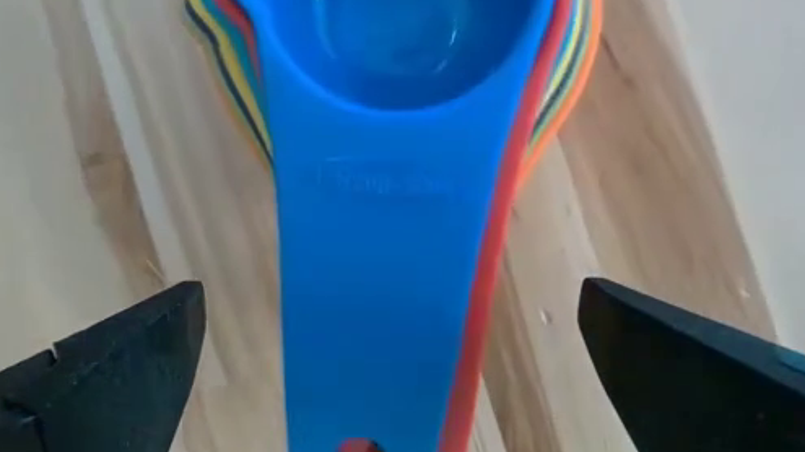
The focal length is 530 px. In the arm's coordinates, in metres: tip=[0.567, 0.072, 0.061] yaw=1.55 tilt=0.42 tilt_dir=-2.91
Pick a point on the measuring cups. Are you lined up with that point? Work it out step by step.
Measuring cups: pixel (394, 161)
Spot straight below the gripper: (398, 300)
Error right in the picture ≈ -0.001 m
Error up in the picture ≈ 0.026 m
Picture right, in the arm's axes = (cos(yaw), sin(yaw)) = (cos(1.55), sin(1.55)) = (0.021, 1.000)
Picture up, in the arm's axes = (-sin(yaw), cos(yaw)) = (-1.000, 0.021)
Move = error right × picture right + error up × picture up = -0.001 × (0.021, 1.000) + 0.026 × (-1.000, 0.021) = (-0.026, 0.000) m
New position = tip + move = (0.567, 0.072) + (-0.026, 0.000) = (0.541, 0.072) m
Distance to move = √((-0.026)² + 0.000²) = 0.026 m
Lined up (within 0.02 m)? 0.026 ≥ 0.02, so no
